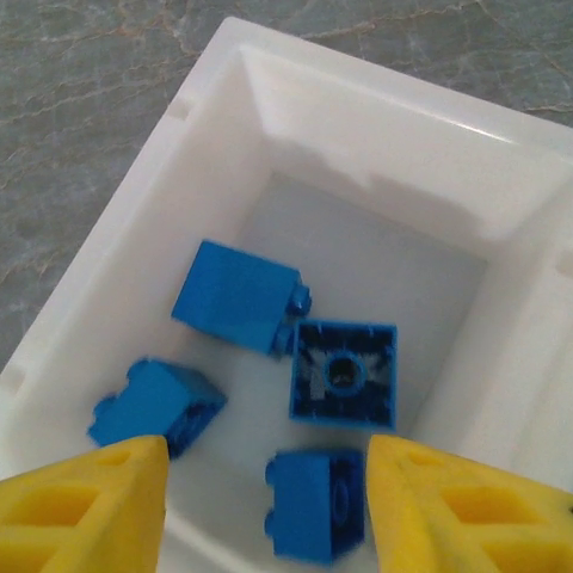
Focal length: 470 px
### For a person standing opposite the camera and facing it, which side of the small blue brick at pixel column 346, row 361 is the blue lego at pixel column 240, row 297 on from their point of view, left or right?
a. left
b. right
b

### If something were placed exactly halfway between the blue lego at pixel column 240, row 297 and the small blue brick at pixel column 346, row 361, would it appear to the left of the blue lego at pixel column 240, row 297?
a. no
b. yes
a

